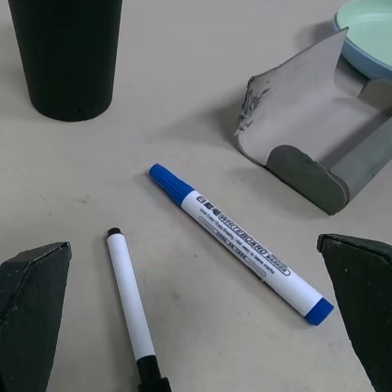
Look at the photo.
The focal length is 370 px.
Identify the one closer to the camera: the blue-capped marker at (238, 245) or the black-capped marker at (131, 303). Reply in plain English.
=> The nearer one is the black-capped marker.
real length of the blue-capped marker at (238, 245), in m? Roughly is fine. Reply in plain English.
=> Maybe 0.11 m.
